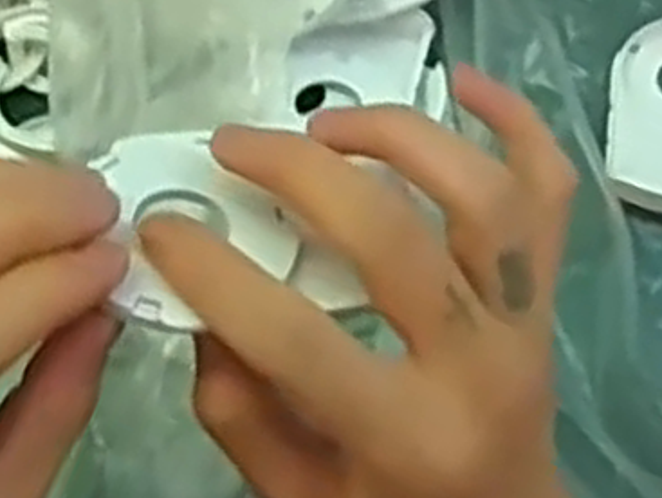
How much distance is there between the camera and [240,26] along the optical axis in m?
0.438

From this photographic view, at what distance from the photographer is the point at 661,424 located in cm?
40.8

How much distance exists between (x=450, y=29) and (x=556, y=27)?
0.133 feet

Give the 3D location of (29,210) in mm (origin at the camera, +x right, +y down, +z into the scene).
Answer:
(-62, -8, 278)

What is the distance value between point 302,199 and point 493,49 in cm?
19.6

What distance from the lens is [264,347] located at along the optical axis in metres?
0.281

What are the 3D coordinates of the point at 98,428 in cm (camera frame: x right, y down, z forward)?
(-7.5, 5.9, 43.7)

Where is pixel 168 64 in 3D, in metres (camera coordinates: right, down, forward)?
(-0.056, -0.065, 0.460)

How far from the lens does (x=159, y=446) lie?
42.1cm

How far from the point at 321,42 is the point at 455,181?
187 millimetres

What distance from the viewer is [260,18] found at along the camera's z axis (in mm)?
440

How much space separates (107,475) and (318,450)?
0.148 meters

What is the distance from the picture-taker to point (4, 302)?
0.883 ft

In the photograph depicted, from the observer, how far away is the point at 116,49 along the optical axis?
1.485ft

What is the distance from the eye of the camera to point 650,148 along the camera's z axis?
1.508ft

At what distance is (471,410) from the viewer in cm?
28.3
